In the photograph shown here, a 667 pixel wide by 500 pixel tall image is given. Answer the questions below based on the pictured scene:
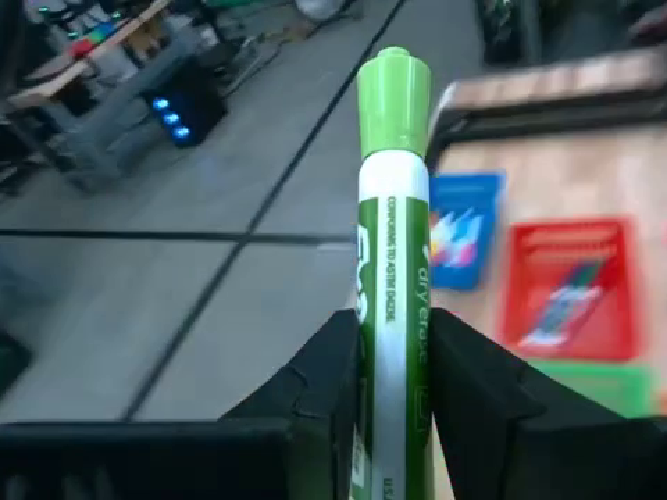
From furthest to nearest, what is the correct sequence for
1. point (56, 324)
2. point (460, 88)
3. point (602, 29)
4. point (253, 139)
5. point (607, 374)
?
point (253, 139) → point (56, 324) → point (602, 29) → point (460, 88) → point (607, 374)

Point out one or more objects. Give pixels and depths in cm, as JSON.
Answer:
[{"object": "green marker", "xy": [391, 279], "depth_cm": 9.3}]

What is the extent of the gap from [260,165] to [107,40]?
1415mm

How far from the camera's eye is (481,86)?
31.06 inches

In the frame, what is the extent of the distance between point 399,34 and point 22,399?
3.276 metres

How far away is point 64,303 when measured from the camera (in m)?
2.702

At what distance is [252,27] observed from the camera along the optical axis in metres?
4.817

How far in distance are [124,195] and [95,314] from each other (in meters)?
1.276

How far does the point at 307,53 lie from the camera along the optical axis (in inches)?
155.39

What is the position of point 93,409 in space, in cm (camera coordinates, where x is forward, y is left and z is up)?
(195.1, 102.4, -68.1)

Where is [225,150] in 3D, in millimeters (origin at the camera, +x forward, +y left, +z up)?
(3267, 768, 713)

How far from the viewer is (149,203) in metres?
3.174

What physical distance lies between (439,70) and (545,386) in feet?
9.569

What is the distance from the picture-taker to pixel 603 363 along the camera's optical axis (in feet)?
1.146

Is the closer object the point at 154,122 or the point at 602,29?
the point at 602,29

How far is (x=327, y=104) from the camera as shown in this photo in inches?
121.32

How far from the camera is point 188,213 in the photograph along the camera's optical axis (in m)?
2.837

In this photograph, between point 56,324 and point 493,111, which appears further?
point 56,324
